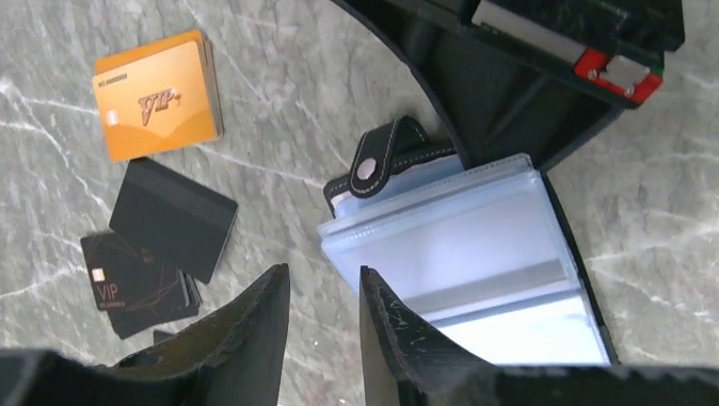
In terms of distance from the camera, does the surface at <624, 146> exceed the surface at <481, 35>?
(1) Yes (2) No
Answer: 1
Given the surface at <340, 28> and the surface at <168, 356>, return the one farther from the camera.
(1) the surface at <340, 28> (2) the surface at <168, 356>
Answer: 1
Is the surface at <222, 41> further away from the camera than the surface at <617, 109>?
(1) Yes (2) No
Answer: 1
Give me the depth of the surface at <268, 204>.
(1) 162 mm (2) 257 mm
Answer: 2
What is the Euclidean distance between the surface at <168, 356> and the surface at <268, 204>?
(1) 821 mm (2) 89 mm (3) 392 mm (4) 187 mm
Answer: 4
